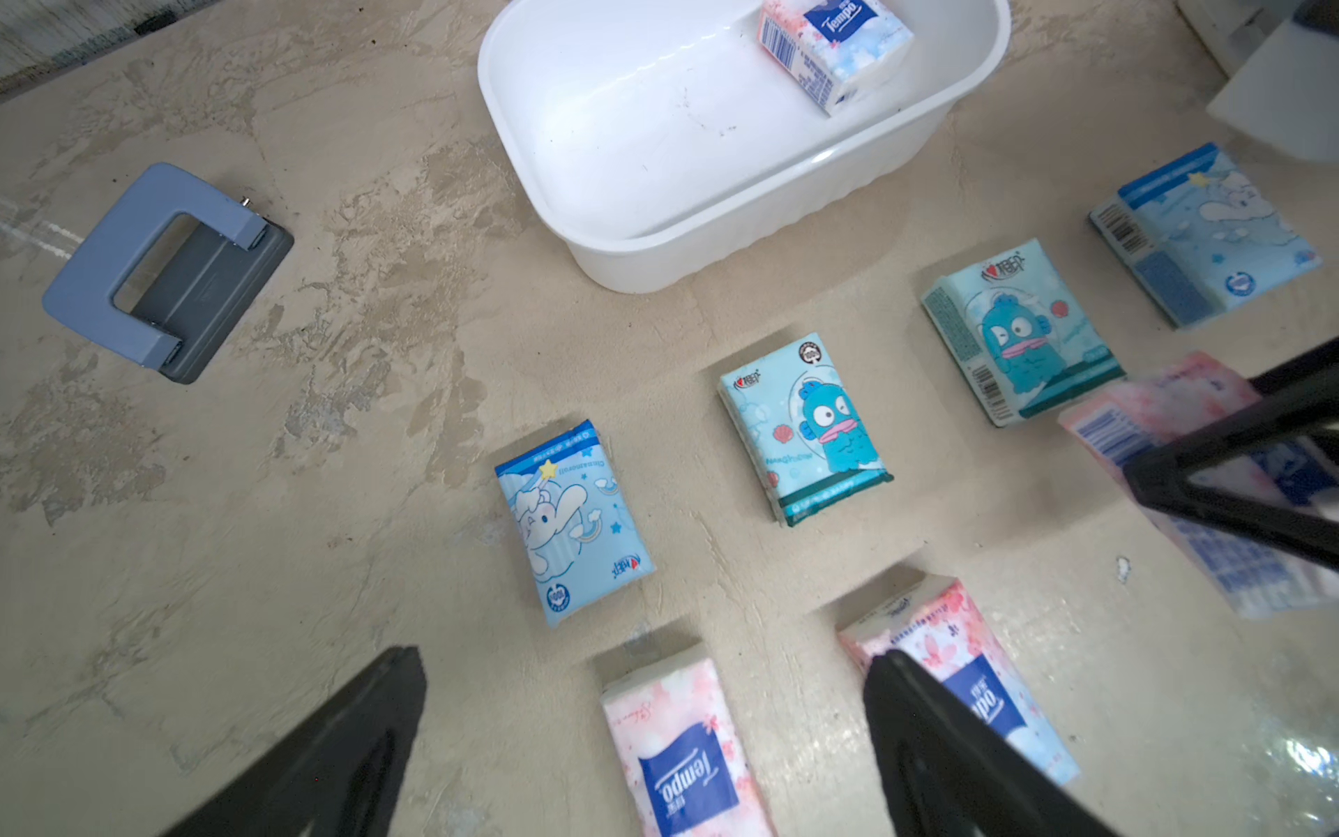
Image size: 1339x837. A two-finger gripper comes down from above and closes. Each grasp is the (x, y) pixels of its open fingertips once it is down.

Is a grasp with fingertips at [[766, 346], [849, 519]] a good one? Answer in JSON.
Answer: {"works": true}

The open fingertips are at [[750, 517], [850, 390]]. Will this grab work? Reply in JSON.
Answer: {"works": true}

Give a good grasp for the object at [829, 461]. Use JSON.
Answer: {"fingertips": [[727, 465], [859, 403]]}

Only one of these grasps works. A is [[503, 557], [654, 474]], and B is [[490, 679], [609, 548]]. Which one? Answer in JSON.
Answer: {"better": "A", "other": "finger_hits_object"}

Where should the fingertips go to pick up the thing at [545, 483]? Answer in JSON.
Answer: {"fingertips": [[515, 555], [646, 484]]}

